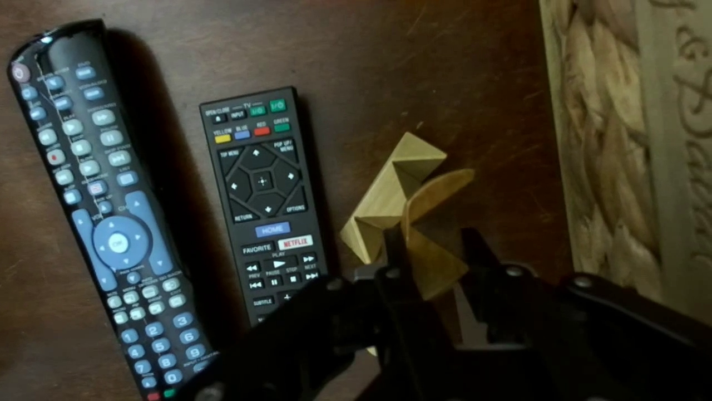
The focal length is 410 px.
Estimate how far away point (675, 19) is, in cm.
10.8
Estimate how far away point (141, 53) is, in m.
0.203
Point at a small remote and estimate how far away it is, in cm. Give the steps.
Pixel: (251, 121)
Edges: (225, 215), (313, 196)
Size in pixels = √((313 - 225)² + (215 - 196)²) = 90 px
Physical size ≈ 4.3 cm
Depth = focal length × physical size / size in pixels = 410 × 4.3 / 90 = 19.6 cm
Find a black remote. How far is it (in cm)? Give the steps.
Pixel: (60, 74)
Edges: (72, 227), (155, 198)
Size in pixels = √((155 - 72)² + (227 - 198)²) = 88 px
Physical size ≈ 4.2 cm
Depth = focal length × physical size / size in pixels = 410 × 4.2 / 88 = 19.6 cm
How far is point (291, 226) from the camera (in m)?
0.193
